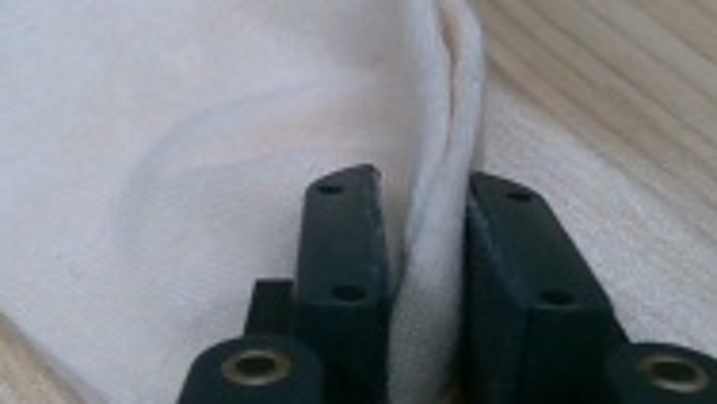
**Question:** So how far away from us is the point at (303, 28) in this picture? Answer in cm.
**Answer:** around 11.0cm

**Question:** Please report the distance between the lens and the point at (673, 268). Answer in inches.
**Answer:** around 4.4in

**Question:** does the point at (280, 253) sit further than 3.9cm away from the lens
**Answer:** yes

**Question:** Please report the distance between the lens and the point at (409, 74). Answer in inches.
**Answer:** around 4.0in

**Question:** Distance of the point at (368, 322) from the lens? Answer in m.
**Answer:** around 0.072m

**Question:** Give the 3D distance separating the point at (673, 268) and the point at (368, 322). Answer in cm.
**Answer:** around 5.8cm

